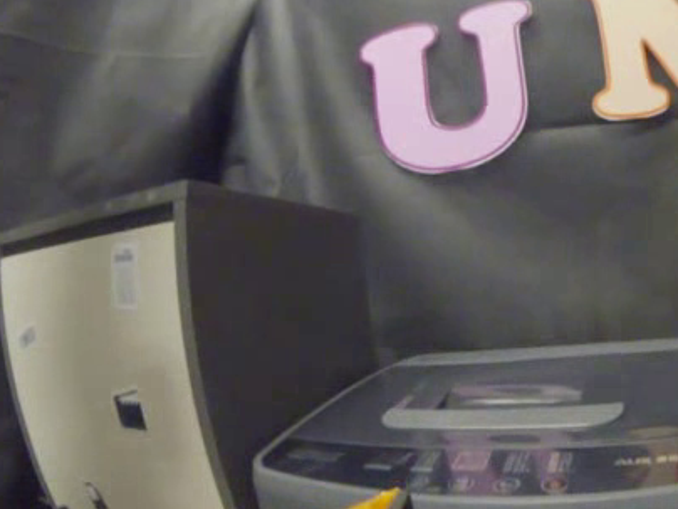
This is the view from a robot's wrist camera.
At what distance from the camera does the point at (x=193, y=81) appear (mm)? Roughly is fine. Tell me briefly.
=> Approximately 898 mm.
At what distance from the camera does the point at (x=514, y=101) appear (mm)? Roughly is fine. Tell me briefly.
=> Approximately 635 mm.
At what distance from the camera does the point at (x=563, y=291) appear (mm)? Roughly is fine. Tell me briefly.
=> Approximately 608 mm.
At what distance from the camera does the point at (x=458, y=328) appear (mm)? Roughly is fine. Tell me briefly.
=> Approximately 675 mm.
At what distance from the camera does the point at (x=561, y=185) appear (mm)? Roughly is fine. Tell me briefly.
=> Approximately 609 mm.
